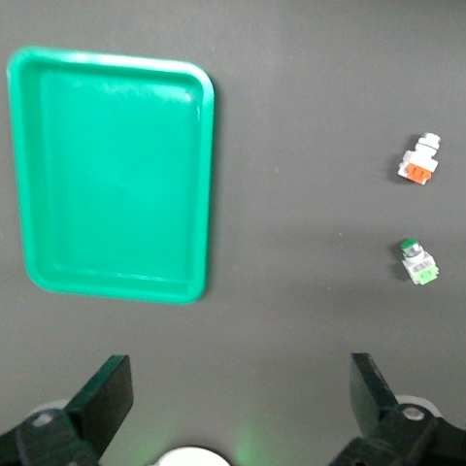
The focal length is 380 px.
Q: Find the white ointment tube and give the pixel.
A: I can't answer that: there isn't a white ointment tube in the photo.
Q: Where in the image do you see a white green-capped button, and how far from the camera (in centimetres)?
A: [418, 263], 53.2 cm
